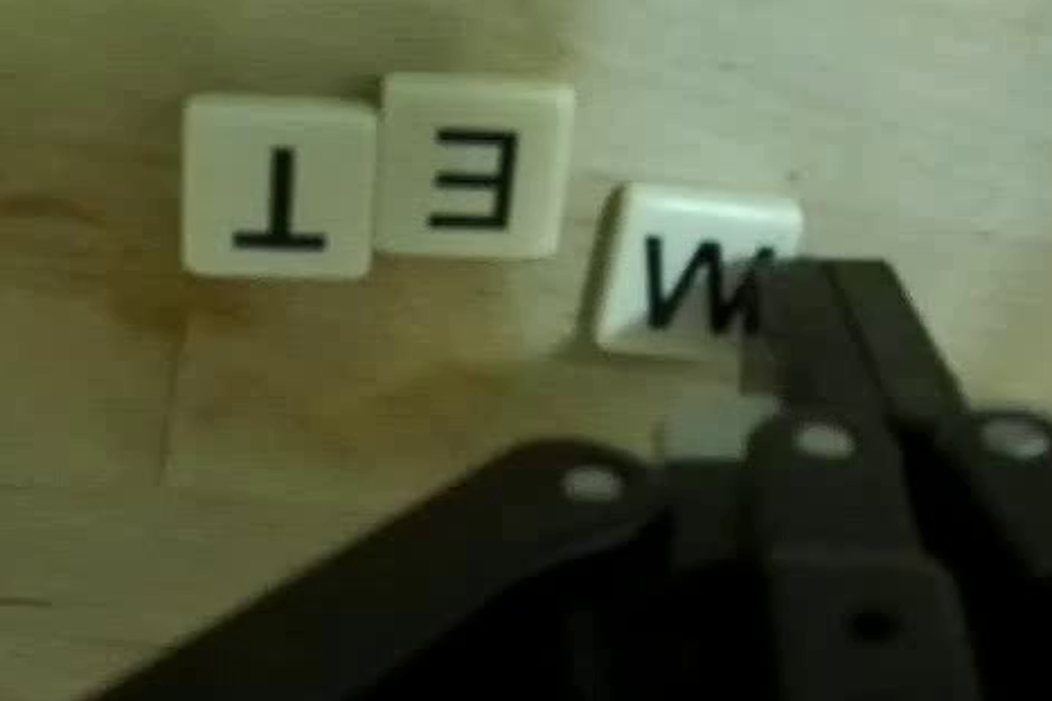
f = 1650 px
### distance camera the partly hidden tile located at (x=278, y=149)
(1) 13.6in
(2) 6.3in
(2)

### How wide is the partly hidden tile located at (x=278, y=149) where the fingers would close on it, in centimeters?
1.8cm

